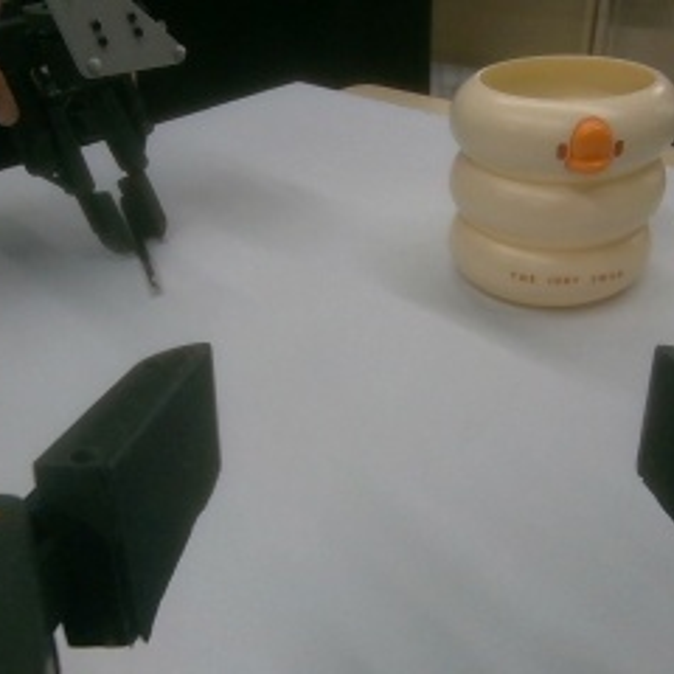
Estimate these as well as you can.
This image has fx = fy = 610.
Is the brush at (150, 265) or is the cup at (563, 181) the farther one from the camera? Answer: That would be the brush.
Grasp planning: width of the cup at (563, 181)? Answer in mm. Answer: It measures about 98 millimeters.
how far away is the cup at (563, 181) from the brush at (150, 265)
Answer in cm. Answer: Around 23.8 centimeters.
